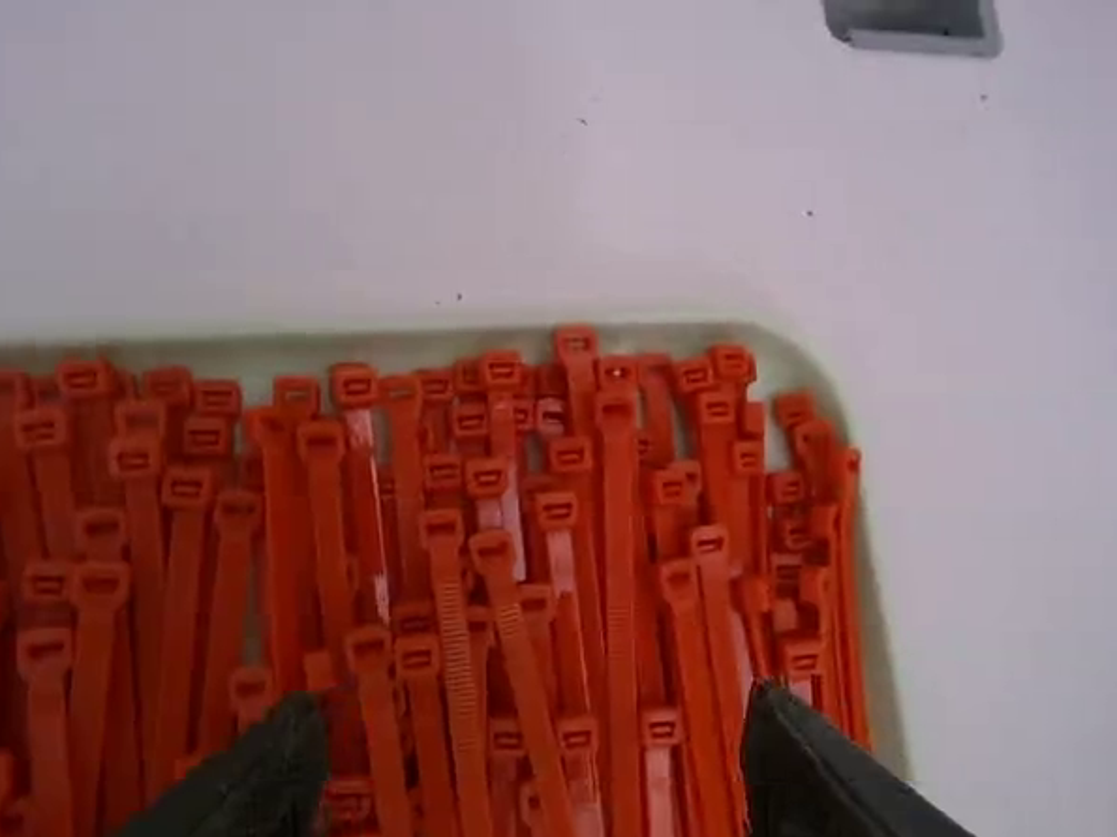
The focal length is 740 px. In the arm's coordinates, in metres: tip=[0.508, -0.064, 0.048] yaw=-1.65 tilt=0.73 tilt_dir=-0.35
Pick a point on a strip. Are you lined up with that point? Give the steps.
Strip: pixel (184, 483)
Going straight down, the gripper lands at: (472, 693)
Gap right in the picture ≈ -0.058 m
Gap up in the picture ≈ 0.041 m
Picture right, in the arm's axes = (cos(yaw), sin(yaw)) = (cos(-1.65), sin(-1.65)) = (-0.079, -0.997)
Picture up, in the arm's axes = (-sin(yaw), cos(yaw)) = (0.997, -0.079)
Move = gap right × picture right + gap up × picture up = -0.058 × (-0.079, -0.997) + 0.041 × (0.997, -0.079) = (0.045, 0.055) m
Target = tip + move = (0.508, -0.064) + (0.045, 0.055) = (0.553, -0.009) m
Distance to move = √(0.045² + 0.055²) = 0.071 m
Lined up (within 0.02 m)? 0.071 ≥ 0.02, so no
